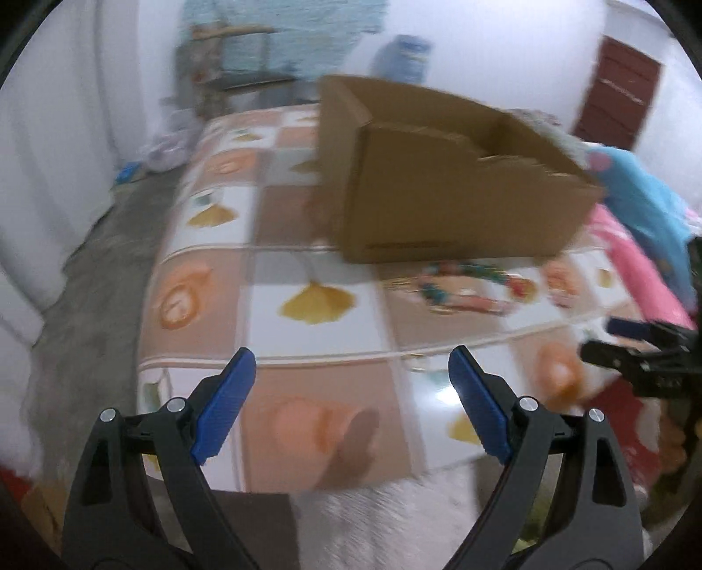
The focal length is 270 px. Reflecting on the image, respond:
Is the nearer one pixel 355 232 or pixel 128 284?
pixel 355 232

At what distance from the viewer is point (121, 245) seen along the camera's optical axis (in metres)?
0.76

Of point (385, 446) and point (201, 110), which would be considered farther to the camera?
point (201, 110)

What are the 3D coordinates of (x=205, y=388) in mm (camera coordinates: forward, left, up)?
(75, 49, -36)

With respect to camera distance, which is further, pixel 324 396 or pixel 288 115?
pixel 288 115

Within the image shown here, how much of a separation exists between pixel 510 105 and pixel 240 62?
2168 millimetres

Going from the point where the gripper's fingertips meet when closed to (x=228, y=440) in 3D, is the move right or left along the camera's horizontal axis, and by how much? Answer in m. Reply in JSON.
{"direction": "left", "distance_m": 0.069}

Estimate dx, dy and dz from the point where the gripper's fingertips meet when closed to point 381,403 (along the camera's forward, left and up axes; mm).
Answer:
(18, -18, -39)

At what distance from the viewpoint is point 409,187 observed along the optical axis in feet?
0.54

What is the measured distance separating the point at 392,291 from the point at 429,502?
0.15 m

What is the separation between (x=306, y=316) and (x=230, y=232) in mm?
110

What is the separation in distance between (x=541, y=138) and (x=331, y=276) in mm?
352

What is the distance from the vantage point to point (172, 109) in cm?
117.3

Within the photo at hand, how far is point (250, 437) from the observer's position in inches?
4.87

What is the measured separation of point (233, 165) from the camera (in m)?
0.29

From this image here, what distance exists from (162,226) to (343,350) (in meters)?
1.02

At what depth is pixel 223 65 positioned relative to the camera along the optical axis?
3.813ft

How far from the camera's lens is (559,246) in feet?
0.85

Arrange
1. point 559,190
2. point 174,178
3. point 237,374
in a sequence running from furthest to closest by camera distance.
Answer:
point 174,178 → point 559,190 → point 237,374

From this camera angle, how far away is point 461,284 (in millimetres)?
219

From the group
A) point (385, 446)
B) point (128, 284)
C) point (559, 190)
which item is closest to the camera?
point (385, 446)

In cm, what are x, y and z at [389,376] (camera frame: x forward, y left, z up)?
(16.0, -2.3, -6.0)

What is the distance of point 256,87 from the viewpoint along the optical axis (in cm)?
92.9

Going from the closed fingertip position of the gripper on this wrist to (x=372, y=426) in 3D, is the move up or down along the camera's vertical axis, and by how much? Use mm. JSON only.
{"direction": "down", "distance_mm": 49}

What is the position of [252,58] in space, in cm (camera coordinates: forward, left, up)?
(122.0, 64.9, 144.8)

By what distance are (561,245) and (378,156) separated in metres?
0.27

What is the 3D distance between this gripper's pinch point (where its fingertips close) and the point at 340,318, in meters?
0.05
